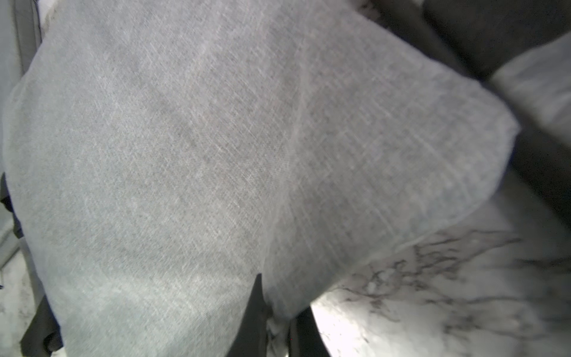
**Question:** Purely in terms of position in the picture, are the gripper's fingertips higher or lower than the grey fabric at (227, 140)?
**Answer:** lower

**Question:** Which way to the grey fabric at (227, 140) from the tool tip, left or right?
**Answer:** left

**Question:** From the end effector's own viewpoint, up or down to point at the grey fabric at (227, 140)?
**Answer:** up

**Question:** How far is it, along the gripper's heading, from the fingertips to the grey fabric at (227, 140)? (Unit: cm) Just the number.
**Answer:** 3.7

